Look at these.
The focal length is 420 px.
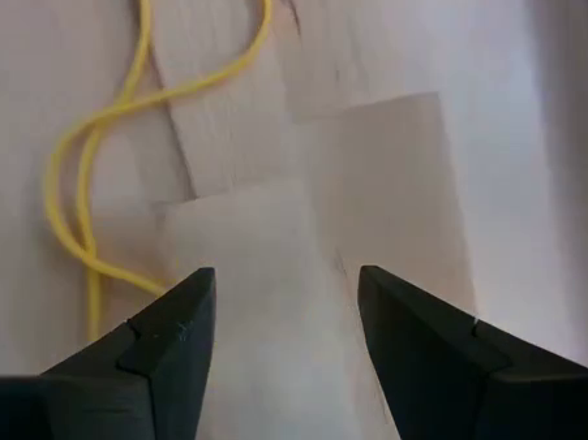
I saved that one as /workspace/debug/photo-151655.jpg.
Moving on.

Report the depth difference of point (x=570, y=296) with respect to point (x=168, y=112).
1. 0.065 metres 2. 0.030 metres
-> 2
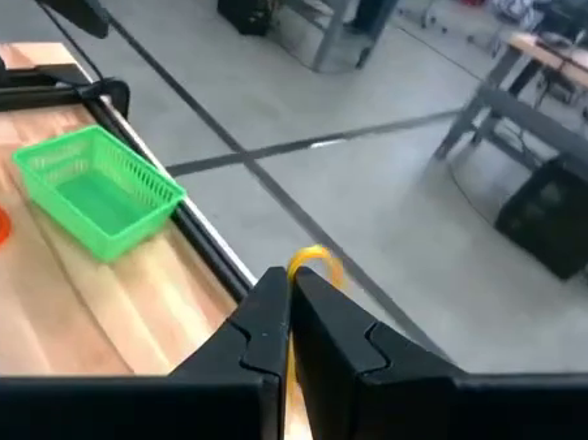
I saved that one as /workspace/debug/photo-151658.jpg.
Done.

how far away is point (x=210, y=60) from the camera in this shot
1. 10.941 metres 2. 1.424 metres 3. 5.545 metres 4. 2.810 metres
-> 4
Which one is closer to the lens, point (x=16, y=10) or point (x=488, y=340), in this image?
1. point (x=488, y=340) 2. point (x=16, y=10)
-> 1
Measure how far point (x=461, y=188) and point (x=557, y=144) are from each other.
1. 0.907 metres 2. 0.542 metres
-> 2
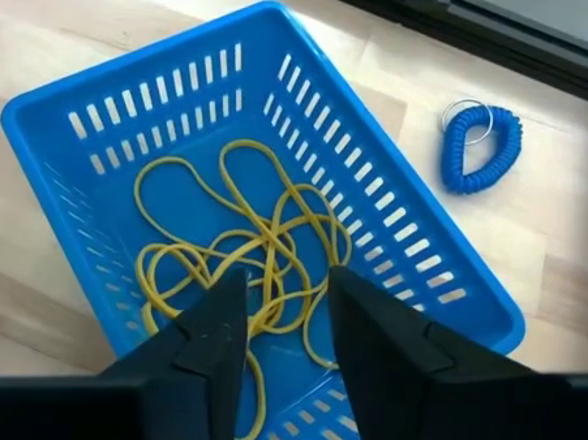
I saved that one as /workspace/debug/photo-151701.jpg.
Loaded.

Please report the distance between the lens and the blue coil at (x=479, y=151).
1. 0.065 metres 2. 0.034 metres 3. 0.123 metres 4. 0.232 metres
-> 4
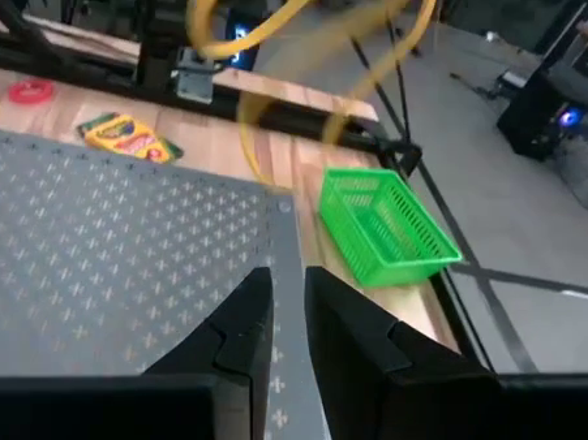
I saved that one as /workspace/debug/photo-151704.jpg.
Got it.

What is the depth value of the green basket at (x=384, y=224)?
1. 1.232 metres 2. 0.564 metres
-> 2
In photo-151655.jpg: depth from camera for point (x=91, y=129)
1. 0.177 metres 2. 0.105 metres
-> 2
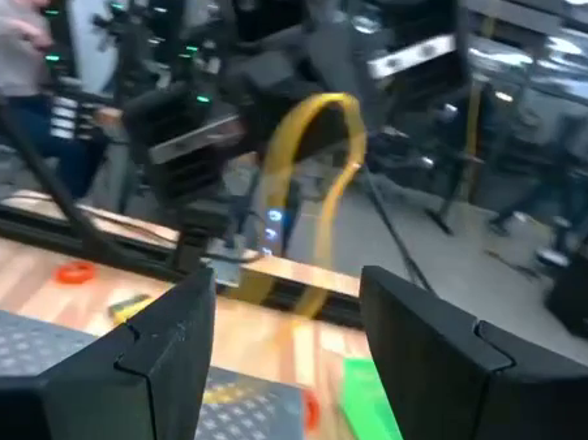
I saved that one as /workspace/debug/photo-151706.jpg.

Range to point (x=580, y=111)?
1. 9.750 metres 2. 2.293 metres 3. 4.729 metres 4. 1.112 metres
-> 3
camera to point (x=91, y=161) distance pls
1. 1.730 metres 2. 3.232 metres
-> 1
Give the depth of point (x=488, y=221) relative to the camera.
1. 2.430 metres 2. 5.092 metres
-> 2
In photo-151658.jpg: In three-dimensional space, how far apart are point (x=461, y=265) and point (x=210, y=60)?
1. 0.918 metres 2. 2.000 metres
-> 2
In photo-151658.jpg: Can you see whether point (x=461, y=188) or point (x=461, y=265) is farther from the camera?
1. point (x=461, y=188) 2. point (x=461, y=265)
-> 1
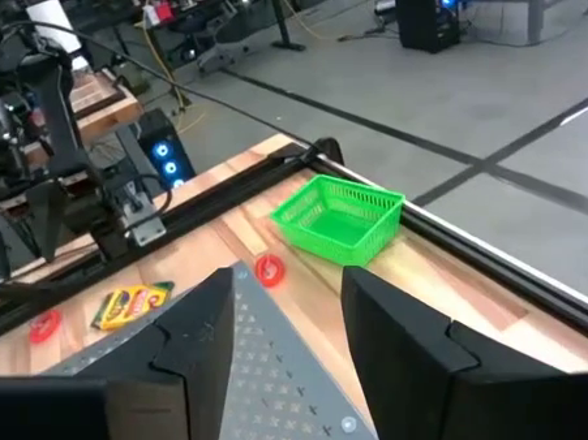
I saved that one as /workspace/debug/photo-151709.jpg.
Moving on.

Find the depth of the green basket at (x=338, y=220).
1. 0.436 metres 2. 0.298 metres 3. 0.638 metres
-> 3
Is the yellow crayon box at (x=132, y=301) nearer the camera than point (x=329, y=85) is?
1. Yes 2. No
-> 1
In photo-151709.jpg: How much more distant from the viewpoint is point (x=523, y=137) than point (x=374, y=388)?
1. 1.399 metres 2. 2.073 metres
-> 2
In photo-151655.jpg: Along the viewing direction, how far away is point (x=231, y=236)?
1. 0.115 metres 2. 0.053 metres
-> 1
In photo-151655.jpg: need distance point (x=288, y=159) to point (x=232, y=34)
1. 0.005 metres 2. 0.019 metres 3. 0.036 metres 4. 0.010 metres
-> 3
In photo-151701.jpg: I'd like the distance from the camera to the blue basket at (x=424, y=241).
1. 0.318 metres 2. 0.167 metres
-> 2
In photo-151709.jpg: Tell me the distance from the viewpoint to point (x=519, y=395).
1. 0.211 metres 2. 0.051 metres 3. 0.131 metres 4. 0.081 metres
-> 2
